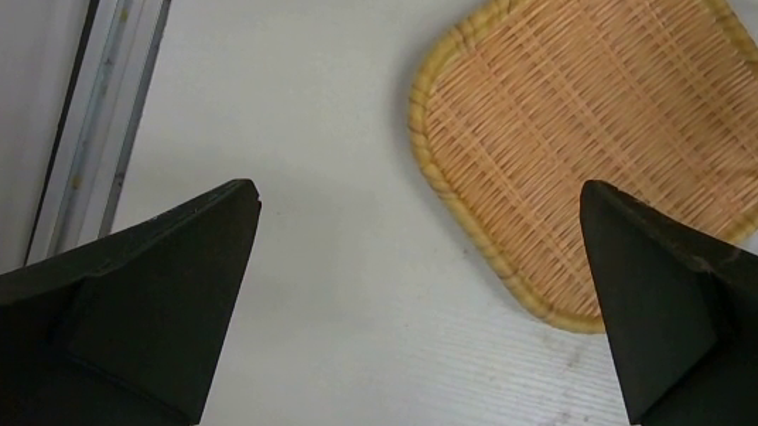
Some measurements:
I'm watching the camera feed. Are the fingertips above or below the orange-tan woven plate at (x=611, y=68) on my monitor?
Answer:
below
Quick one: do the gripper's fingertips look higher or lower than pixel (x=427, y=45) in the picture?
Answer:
lower
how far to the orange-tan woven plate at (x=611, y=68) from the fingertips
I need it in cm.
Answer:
21.1cm
